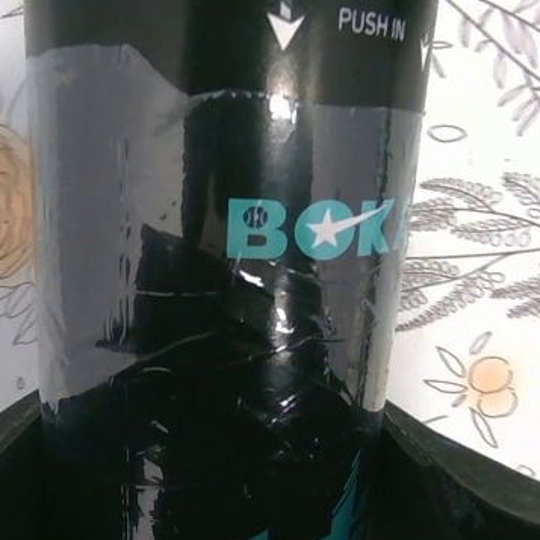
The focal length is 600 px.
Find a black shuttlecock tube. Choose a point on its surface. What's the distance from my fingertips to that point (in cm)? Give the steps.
Where the fingertips would meet: pixel (209, 393), depth ≈ 14.9 cm
Black shuttlecock tube: pixel (229, 103), depth ≈ 6.9 cm
Forward = object depth - fingertip depth = 6.9 - 14.9 = -8.0 cm
Right of the fingertips ≈ 0.3 cm
Down from the fingertips ≈ -4.3 cm
Distance = √(forward² + right² + down²) = √((-8.0)² + 0.3² + (-4.3)²) = 9.1 cm
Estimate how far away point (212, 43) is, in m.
0.068
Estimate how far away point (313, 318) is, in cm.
8.0
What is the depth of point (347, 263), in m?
0.080
